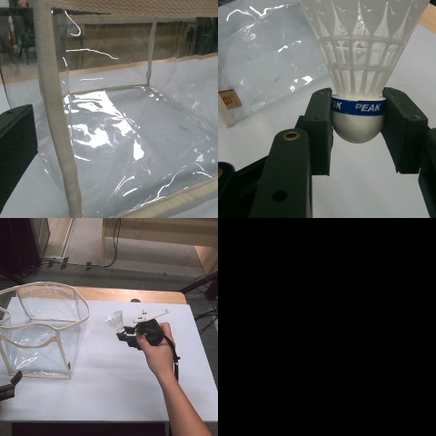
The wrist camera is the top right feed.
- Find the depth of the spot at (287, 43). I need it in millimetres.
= 370
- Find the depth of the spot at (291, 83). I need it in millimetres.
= 316
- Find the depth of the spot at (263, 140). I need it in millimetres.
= 267
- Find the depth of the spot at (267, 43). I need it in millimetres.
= 375
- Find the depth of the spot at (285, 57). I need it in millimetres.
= 349
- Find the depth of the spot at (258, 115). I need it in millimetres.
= 290
